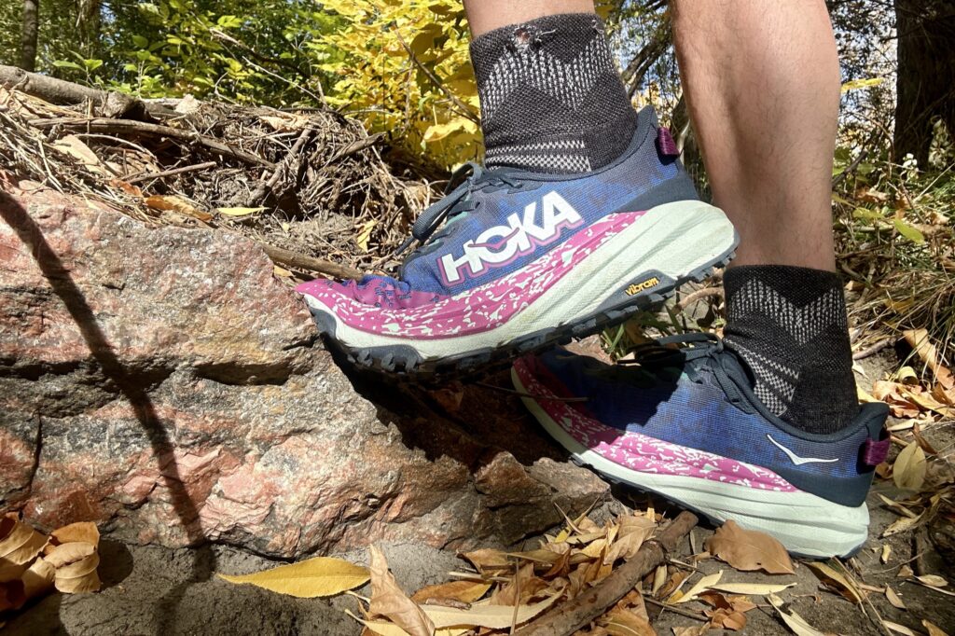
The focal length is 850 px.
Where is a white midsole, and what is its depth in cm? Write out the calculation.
Location: (595, 273)
Opposite edges: (351, 346), (728, 224)
Apparent size = √((728 - 351)² + (346 - 224)²) = 396 px
True size ≈ 26.4 cm
Depth = focal length × true size / apparent size = 850 × 26.4 / 396 = 56.7 cm
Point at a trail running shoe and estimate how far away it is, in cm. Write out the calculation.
Location: (531, 261)
Opposite edges: (328, 333), (714, 207)
Apparent size = √((714 - 328)² + (333 - 207)²) = 406 px
True size ≈ 27.7 cm
Depth = focal length × true size / apparent size = 850 × 27.7 / 406 = 58.0 cm
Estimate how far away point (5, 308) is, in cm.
49.3
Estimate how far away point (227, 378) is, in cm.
55.3
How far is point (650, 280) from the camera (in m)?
0.557
